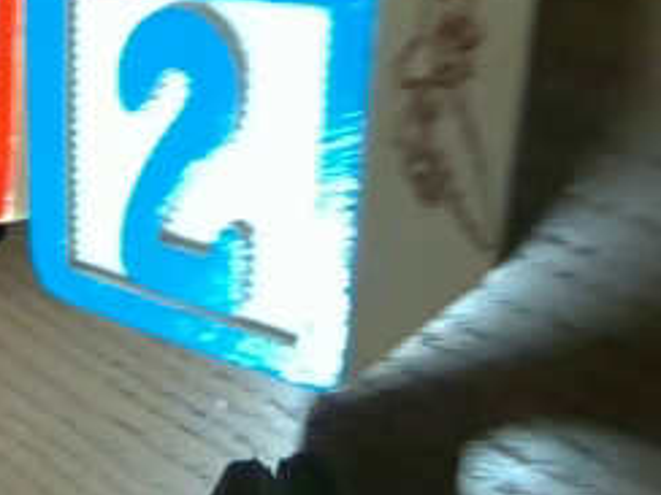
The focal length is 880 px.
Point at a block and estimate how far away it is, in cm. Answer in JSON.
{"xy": [280, 71], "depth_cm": 5.5}
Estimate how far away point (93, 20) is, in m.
0.063
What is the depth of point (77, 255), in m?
0.069
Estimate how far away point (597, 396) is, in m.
0.079
